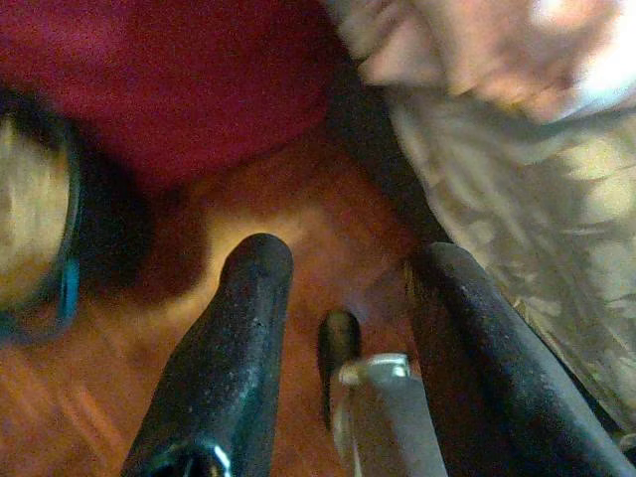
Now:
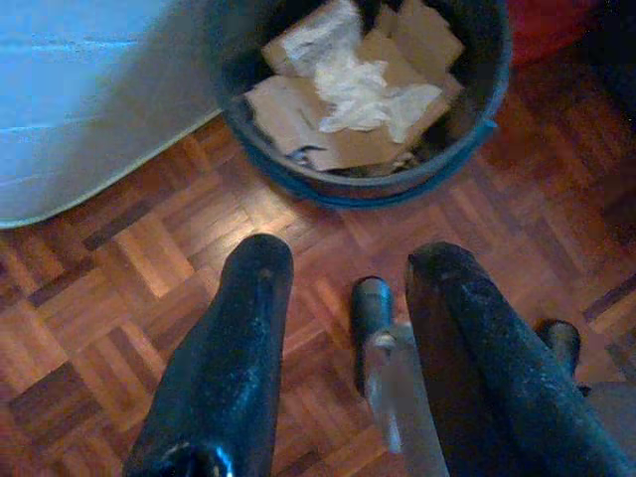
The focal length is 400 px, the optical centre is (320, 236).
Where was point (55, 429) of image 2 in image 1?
out of view
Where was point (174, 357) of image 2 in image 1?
on the gripper
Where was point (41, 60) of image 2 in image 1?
out of view
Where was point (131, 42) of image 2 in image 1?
out of view
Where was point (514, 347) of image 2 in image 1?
on the gripper
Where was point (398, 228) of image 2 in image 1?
hidden
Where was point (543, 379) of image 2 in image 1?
on the gripper
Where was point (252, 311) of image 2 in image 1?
on the gripper
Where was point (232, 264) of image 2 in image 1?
on the gripper
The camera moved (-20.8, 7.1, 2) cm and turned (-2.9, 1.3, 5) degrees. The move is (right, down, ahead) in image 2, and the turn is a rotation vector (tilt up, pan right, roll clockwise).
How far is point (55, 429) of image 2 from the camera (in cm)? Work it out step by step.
In image 1: out of view, so can't triangulate
Estimated depth ≈ 61.0 cm
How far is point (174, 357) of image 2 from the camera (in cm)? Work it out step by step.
In image 1: it moves with the camera, so can't triangulate
Estimated depth ≈ 6.4 cm
